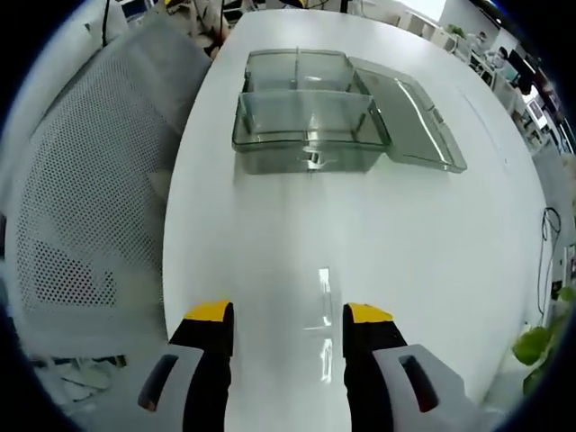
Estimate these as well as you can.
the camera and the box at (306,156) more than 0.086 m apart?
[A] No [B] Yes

[B]

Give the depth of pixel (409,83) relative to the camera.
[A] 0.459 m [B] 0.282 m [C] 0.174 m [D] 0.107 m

[C]

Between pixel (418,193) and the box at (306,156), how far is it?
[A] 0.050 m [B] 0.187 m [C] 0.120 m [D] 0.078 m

[C]

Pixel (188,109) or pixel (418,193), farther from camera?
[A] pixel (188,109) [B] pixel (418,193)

[A]

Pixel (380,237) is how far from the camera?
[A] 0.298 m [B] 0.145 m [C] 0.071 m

[B]

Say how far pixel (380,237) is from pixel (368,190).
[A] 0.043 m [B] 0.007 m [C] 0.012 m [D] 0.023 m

[A]

